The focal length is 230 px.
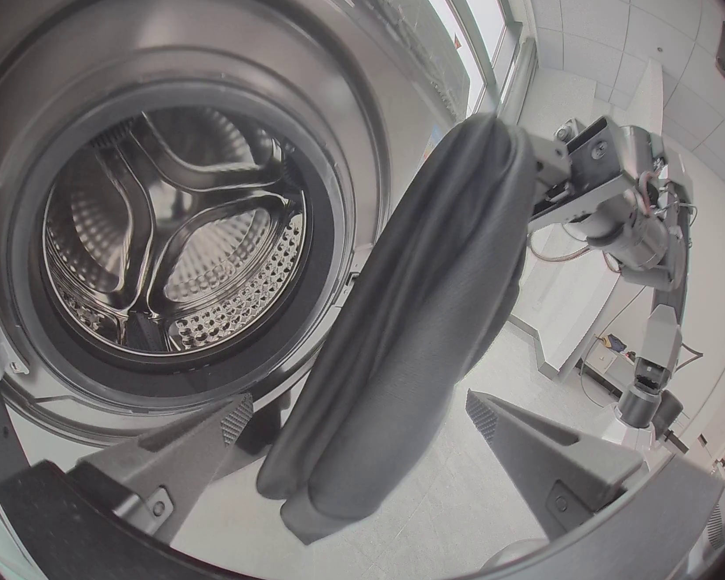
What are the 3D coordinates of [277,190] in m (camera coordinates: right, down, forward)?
(-0.191, -0.225, 0.466)

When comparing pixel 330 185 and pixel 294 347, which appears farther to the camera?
pixel 294 347

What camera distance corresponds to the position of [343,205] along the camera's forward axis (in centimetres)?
23.9

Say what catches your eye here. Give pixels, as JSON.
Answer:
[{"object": "cloth", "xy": [408, 313]}]

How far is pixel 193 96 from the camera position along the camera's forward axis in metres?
0.09

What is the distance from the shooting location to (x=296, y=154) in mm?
175

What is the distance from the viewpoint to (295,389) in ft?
1.18

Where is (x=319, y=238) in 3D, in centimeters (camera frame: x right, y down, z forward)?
(-5.4, -6.5, 27.9)

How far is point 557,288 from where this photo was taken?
1883mm

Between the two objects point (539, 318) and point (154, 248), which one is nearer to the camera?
point (154, 248)

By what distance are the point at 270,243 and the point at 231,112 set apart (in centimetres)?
43.5

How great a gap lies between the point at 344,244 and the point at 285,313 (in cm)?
13.7

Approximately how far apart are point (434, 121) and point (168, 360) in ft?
1.56

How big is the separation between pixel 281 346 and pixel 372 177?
0.799ft

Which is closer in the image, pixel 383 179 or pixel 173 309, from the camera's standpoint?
pixel 383 179

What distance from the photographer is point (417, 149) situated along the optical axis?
0.27 meters

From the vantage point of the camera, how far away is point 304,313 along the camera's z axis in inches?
11.99

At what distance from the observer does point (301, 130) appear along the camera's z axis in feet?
0.51
